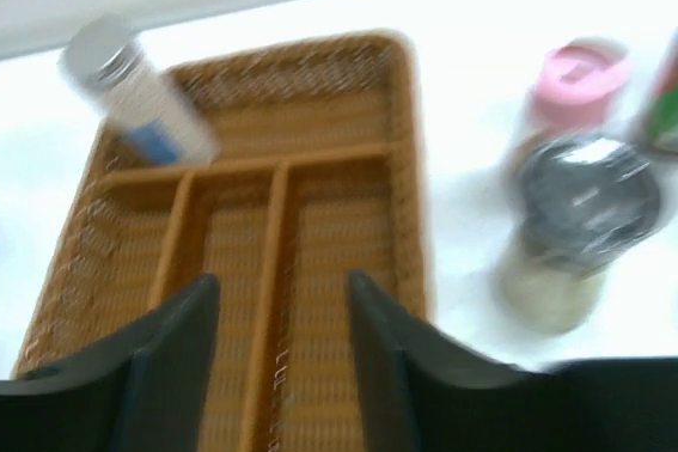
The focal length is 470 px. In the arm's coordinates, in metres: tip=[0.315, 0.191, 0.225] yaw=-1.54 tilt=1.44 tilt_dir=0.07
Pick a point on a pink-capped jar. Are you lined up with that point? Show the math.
Pink-capped jar: pixel (584, 77)
Spot straight below the gripper: (386, 406)
Error right in the picture ≈ 0.148 m
Error up in the picture ≈ 0.149 m
Picture right, in the arm's axes = (cos(yaw), sin(yaw)) = (cos(-1.54), sin(-1.54)) = (0.031, -1.000)
Picture up, in the arm's axes = (-sin(yaw), cos(yaw)) = (1.000, 0.031)
Move = error right × picture right + error up × picture up = 0.148 × (0.031, -1.000) + 0.149 × (1.000, 0.031) = (0.154, -0.143) m
New position = tip + move = (0.315, 0.191) + (0.154, -0.143) = (0.469, 0.048) m
Length of the move = √(0.154² + (-0.143)²) = 0.210 m
Lined up (within 0.02 m)? 0.210 ≥ 0.02, so no
